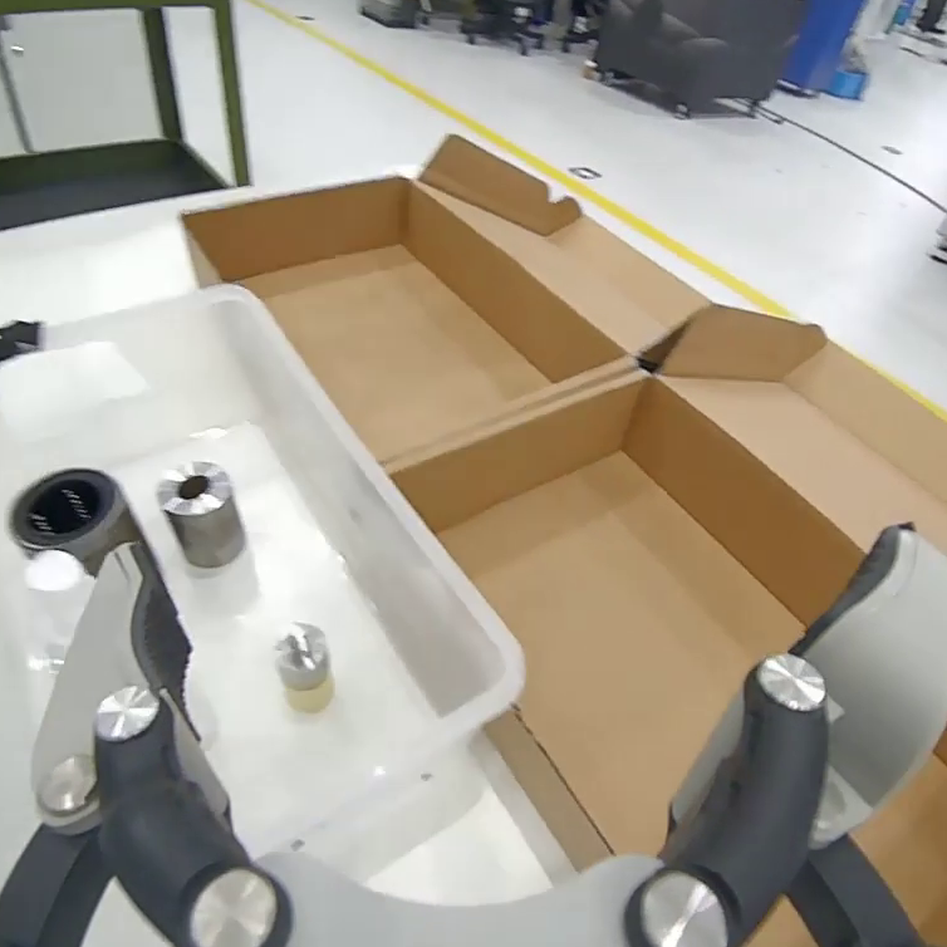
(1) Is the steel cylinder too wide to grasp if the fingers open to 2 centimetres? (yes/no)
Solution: yes
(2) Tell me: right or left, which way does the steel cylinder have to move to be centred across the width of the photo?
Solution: right
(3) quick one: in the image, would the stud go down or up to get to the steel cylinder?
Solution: up
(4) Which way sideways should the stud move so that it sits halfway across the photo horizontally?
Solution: right
